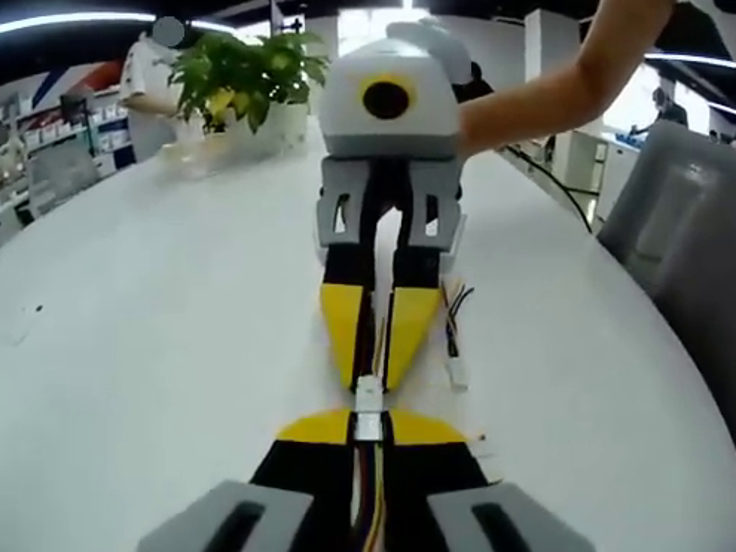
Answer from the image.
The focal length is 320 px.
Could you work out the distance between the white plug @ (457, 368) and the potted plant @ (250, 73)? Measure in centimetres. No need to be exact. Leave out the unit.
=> 64
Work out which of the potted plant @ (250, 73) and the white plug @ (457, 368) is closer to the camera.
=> white plug
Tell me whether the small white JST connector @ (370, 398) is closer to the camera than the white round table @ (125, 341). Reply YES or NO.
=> YES
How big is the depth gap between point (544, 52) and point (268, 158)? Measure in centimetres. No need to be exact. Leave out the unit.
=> 248
